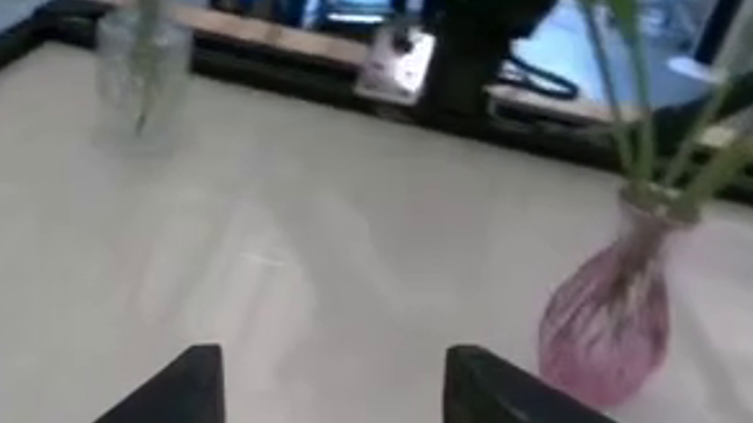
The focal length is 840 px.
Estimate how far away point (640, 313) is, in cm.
39.1
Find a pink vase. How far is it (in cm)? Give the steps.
Pixel: (602, 334)
Edge pixels: (576, 271), (669, 335)
Apparent span = sqrt((669 - 576)^2 + (335 - 271)^2) = 113 px
Actual span: about 5.2 cm
Distance = focal length * actual span / apparent span = 840 * 5.2 / 113 = 38.7 cm
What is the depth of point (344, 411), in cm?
39.3
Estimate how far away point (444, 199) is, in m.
0.593
